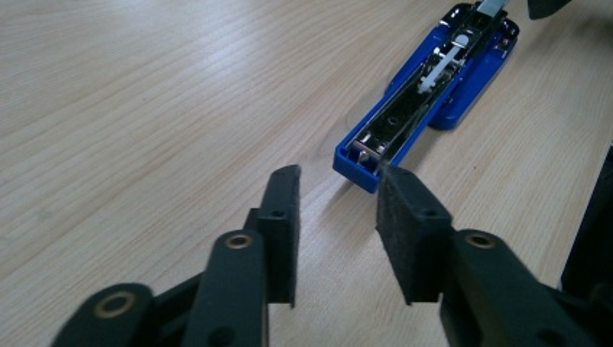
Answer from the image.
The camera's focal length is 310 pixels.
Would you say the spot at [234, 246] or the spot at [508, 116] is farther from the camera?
spot at [508, 116]
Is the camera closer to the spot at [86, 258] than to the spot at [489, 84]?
Yes.
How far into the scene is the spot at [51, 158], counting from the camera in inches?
6.3
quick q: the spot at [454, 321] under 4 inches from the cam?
Yes.
